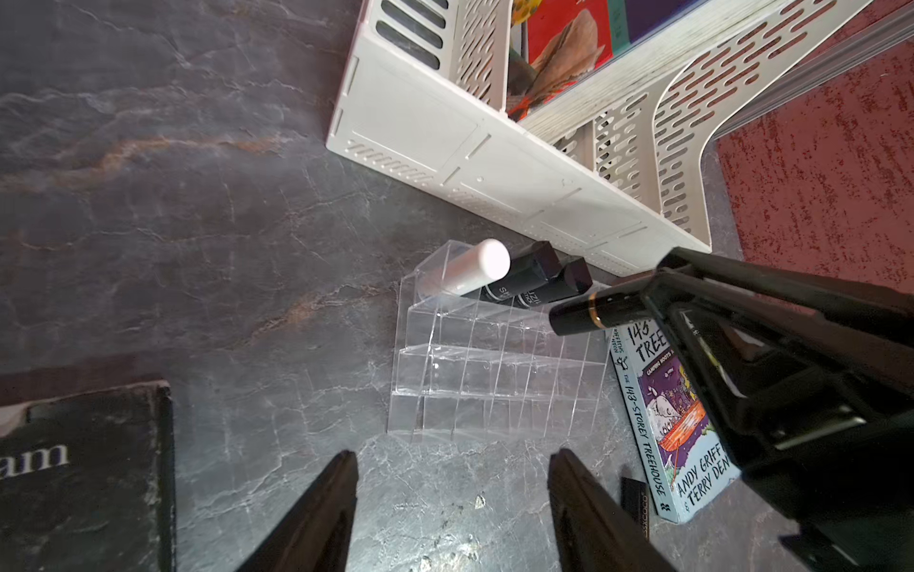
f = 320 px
- if the hand moves 2 inches straight ahead, does it still fall short of the organizer near (490, 378)
- Yes.
- Is the organizer near (490, 378) sitting left or right of the fingertips? Answer in a sentence.
- Compared with the jaws, the organizer near (490, 378) is off to the right.
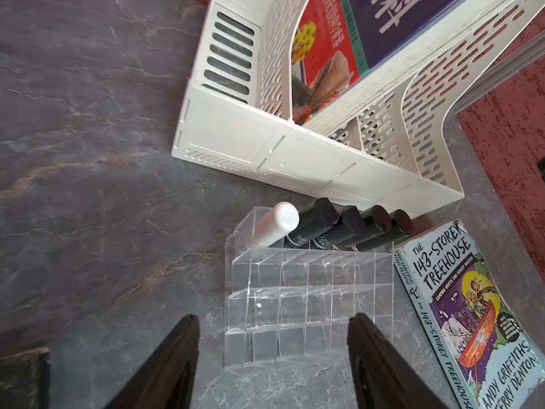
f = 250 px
- if the hand moves 5 inches straight ahead, does it still fall short of the organizer near (386, 179)
- Yes.
- Is the organizer near (386, 179) sitting left or right of the fingertips? Answer in a sentence.
- Compared with the jaws, the organizer near (386, 179) is off to the right.
